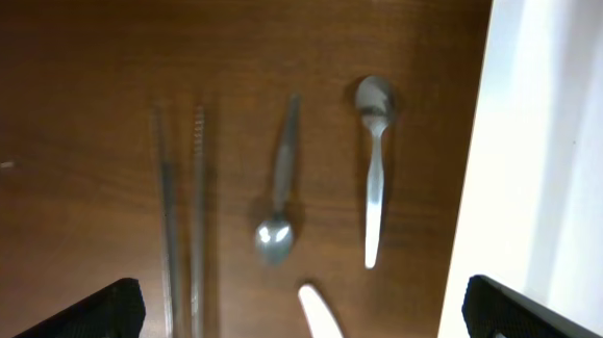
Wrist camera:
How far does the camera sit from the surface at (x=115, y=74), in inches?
11.2 in
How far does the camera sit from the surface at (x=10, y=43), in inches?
11.9 in
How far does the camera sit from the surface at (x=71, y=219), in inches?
11.7 in
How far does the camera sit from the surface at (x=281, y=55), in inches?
10.1 in
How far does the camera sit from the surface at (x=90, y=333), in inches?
2.9 in
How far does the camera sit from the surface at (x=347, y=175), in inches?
9.8 in
